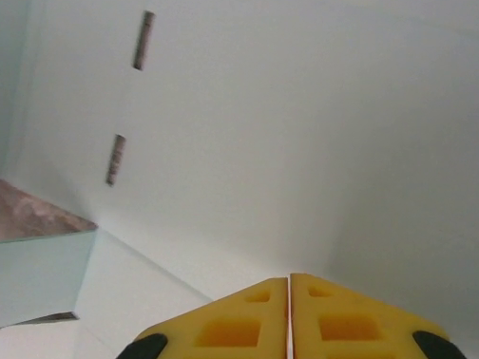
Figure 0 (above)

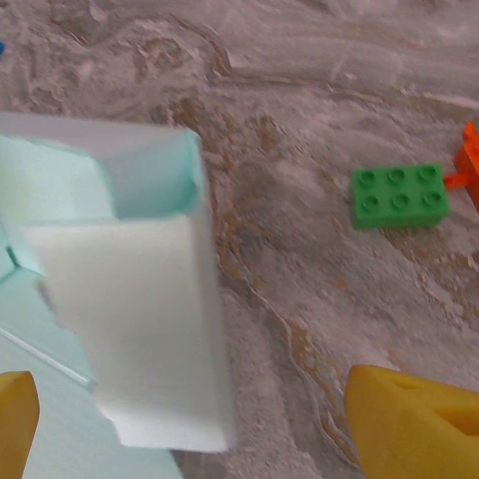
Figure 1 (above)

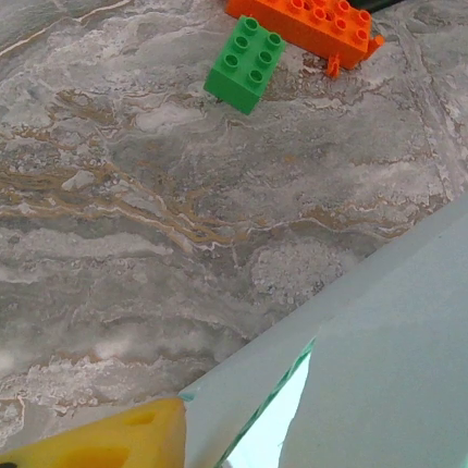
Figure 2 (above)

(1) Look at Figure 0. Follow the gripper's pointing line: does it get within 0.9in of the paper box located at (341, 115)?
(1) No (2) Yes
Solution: 1
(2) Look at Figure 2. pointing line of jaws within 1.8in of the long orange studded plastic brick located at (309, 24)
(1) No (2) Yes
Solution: 1
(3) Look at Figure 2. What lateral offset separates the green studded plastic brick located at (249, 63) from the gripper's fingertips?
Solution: 0.1in to the right.
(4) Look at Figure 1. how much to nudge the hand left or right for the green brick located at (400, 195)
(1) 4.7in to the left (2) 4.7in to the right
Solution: 2
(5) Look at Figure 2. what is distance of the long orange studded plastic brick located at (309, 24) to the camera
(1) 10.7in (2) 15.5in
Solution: 1
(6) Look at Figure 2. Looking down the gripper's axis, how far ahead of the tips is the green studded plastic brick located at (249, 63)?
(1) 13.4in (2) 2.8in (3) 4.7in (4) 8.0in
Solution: 4
